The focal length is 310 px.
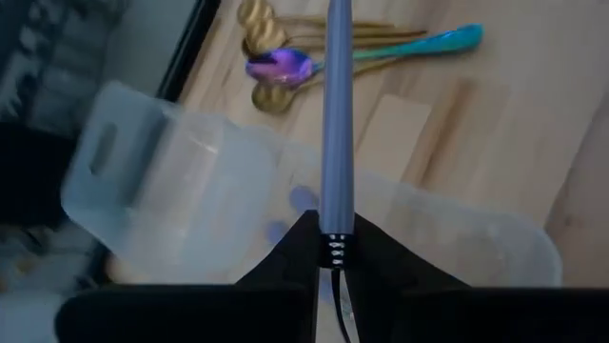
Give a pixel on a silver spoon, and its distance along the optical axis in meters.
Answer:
(280,67), 0.289 meters

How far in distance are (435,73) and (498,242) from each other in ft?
0.440

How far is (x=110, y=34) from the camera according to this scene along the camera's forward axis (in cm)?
190.3

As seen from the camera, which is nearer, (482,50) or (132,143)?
(482,50)

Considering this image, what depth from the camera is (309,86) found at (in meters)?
0.296

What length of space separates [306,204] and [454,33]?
0.582 ft

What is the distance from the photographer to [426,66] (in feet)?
0.814

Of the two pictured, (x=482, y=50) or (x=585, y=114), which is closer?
(x=585, y=114)

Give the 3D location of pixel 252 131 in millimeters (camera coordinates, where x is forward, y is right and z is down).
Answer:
(318, -56, -45)

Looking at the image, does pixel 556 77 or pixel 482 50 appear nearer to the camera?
pixel 556 77

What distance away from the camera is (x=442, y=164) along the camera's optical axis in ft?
0.750

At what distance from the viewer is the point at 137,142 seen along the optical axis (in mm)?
359

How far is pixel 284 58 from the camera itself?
290 millimetres

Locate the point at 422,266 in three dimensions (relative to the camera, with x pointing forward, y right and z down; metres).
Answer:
(0.066, 0.025, 0.020)

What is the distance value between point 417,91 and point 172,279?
302mm

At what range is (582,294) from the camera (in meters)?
0.035

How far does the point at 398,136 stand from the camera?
248mm

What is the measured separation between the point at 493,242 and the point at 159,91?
0.380 m
